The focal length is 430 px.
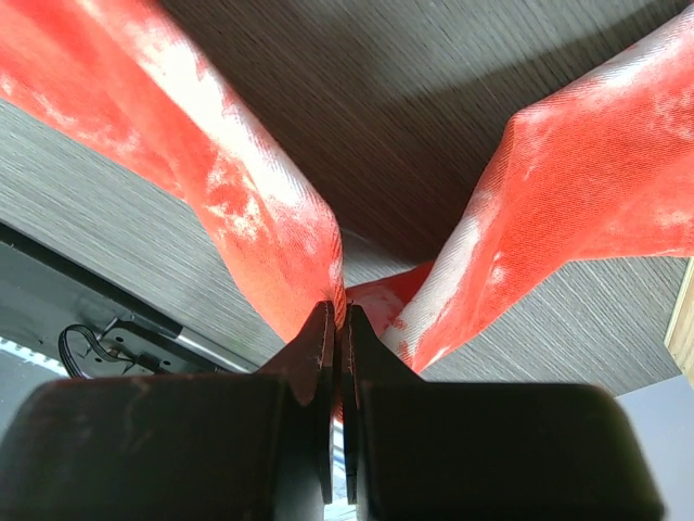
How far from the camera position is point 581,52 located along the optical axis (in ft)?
0.593

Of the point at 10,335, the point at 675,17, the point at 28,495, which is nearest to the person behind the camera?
the point at 28,495

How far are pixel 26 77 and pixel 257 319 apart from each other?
0.192m

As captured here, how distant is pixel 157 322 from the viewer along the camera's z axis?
0.317 m

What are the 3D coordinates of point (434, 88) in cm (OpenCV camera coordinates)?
(3.9, -7.9, 19.4)

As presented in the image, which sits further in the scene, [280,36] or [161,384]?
[280,36]

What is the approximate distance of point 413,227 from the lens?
9.75 inches

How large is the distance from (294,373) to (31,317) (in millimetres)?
325

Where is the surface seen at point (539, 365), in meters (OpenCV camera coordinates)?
(0.150, 0.082, 0.332)

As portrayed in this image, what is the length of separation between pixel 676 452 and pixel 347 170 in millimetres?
351

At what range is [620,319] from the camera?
291 mm

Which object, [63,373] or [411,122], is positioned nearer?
[411,122]

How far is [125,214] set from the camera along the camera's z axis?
0.825ft

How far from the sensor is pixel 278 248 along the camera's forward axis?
0.166 metres

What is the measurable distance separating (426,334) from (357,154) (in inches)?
3.89

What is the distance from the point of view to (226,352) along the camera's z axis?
34.2 centimetres

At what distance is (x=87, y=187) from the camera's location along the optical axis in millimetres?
240

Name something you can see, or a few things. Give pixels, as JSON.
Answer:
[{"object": "fabric", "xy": [261, 217]}]
